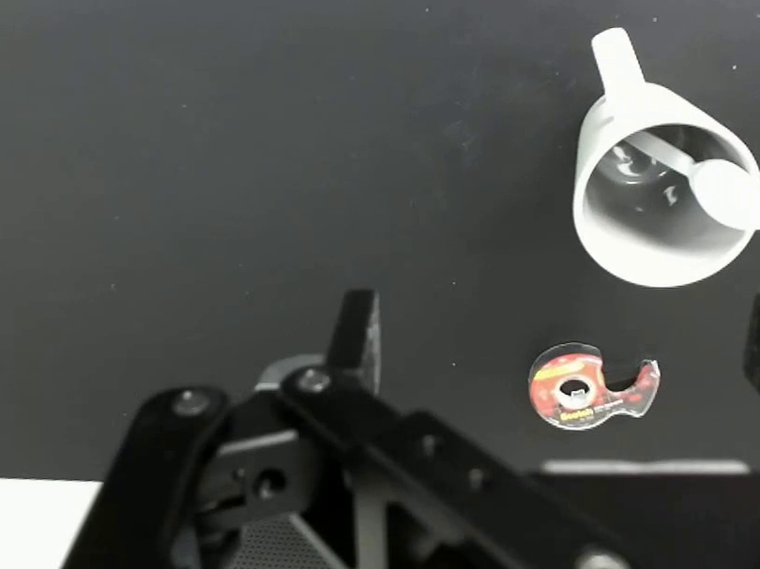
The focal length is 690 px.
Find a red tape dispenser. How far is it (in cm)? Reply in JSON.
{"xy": [571, 414], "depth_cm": 51.6}
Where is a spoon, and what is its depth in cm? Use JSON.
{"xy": [724, 193], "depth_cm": 32.9}
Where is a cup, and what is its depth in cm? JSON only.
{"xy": [637, 262], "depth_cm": 35.3}
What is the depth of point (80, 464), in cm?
63.7
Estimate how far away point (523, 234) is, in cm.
48.3
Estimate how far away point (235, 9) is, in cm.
44.9
